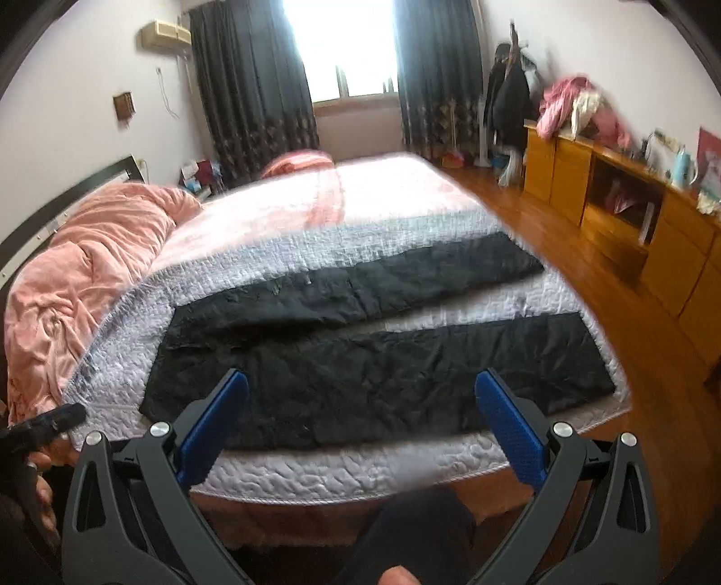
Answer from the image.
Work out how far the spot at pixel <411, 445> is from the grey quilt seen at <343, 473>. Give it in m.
0.11

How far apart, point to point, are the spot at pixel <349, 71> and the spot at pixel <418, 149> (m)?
1.33

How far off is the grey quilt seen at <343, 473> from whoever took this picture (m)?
0.35

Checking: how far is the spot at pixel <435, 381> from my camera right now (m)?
0.43

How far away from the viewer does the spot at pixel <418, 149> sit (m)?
3.04

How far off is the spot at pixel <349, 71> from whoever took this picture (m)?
2.51

